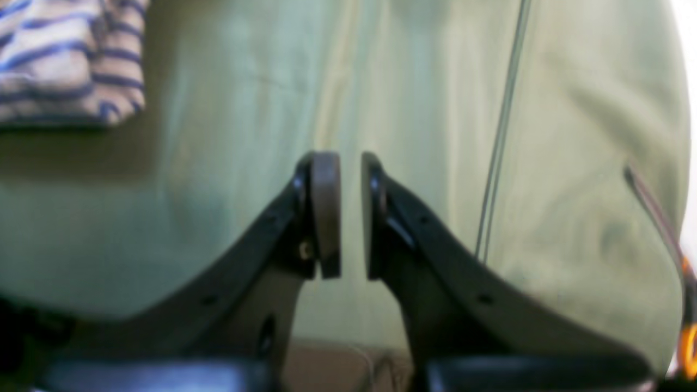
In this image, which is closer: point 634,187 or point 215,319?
Looks like point 215,319.

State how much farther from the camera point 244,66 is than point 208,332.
Point 244,66 is farther by 162 mm.

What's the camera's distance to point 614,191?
239 mm or so.

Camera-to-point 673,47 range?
Close to 263 mm.

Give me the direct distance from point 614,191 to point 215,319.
Best guess: 303 mm.

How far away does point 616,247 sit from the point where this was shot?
232 mm.

